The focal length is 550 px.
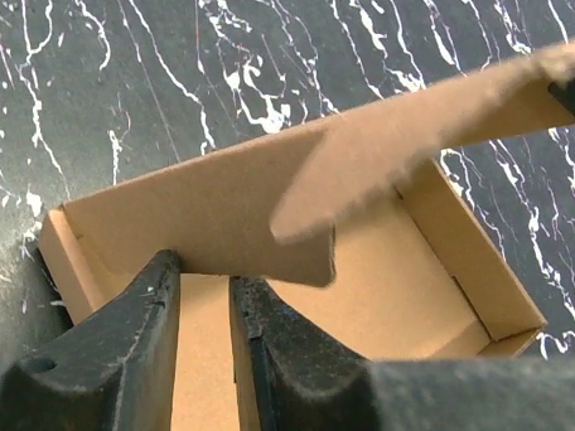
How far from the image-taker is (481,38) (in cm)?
44.5

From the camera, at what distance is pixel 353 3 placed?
1.186 ft

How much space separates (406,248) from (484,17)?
250 mm

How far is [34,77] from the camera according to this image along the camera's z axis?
0.709 ft

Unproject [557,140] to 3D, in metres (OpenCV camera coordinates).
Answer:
(0.216, -0.061, 0.470)

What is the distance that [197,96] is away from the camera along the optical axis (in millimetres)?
265

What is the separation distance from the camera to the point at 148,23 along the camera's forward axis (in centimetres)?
25.9

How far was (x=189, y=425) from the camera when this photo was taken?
0.213 metres

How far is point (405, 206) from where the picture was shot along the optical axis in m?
0.319

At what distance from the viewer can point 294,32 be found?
319 mm

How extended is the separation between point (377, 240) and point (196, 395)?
13.4 cm

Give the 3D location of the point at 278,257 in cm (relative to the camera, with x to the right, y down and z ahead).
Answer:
(-0.2, 0.9, 11.9)

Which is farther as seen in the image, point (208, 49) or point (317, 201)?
point (208, 49)

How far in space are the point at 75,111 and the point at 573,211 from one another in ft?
1.267

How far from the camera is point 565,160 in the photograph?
1.536ft

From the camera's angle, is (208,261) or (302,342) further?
(208,261)

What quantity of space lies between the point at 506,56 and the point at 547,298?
19.4cm

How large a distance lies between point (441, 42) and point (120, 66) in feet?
0.847

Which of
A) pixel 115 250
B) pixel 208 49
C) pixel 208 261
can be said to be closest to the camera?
pixel 208 261

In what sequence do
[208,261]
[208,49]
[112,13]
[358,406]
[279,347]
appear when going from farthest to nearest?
[208,49] > [112,13] > [208,261] > [279,347] > [358,406]

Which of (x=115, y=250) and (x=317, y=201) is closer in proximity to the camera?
(x=317, y=201)

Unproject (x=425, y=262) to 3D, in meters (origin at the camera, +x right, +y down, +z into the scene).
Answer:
(0.074, 0.026, 0.314)

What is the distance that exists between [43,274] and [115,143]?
2.59 inches
